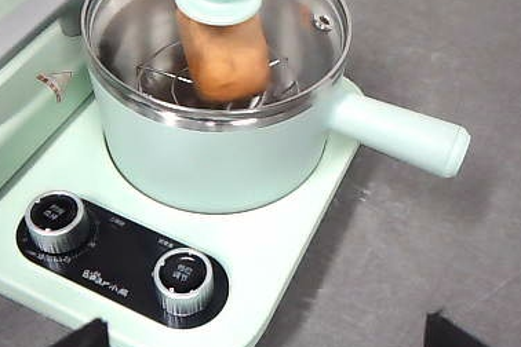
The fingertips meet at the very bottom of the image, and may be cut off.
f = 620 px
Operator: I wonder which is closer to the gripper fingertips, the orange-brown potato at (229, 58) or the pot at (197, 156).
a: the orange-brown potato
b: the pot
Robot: b
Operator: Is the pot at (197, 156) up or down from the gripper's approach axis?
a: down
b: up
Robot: a
